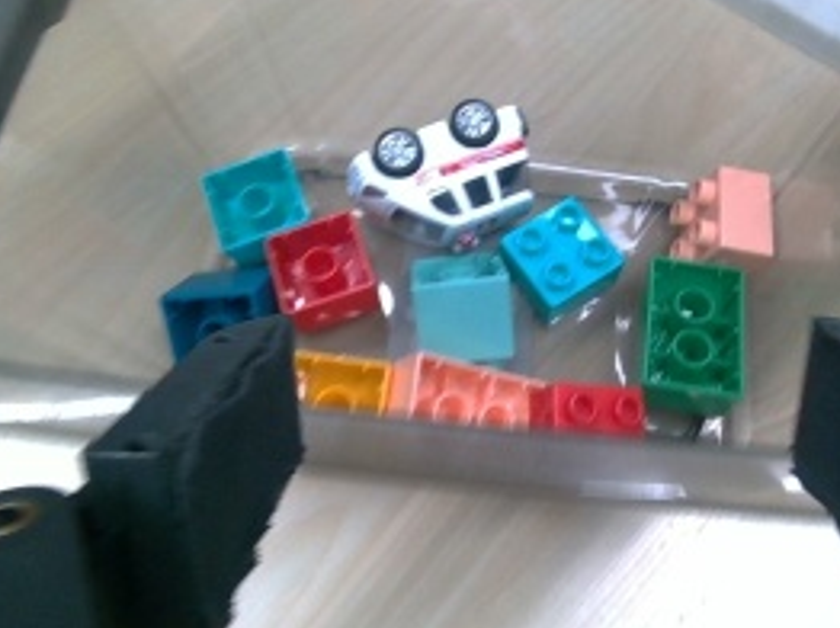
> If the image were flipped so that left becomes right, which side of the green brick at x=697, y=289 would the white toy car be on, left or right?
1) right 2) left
1)
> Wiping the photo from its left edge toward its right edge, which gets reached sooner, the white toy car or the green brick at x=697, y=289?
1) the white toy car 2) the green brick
1)
